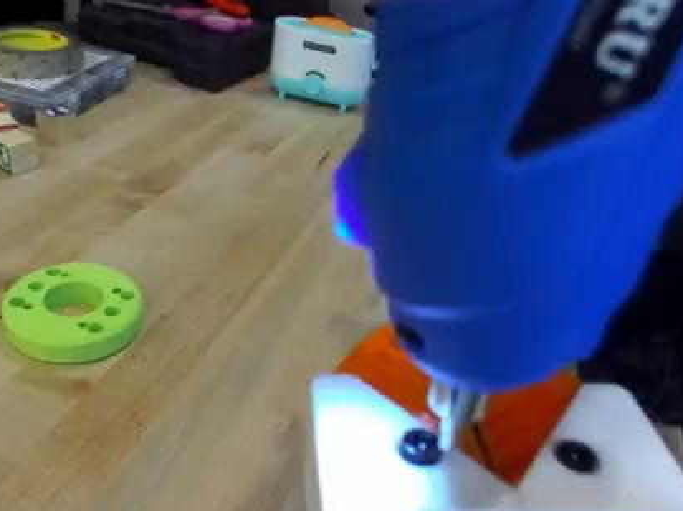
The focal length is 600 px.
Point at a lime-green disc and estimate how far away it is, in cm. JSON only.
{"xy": [73, 303], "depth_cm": 41.7}
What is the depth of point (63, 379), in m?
0.369
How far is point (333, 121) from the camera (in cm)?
77.1
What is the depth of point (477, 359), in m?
0.094
